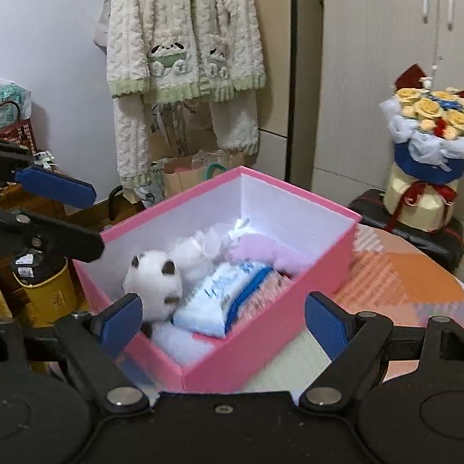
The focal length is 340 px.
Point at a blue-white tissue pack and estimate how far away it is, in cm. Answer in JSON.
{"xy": [219, 297], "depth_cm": 38.8}
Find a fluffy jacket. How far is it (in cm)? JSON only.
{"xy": [183, 39], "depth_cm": 94.2}
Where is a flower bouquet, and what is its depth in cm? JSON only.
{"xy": [436, 139], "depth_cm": 59.3}
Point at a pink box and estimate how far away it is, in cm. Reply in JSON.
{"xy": [219, 365], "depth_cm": 26.3}
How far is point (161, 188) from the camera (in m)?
1.449
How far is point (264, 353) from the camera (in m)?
0.332
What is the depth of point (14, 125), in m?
1.165
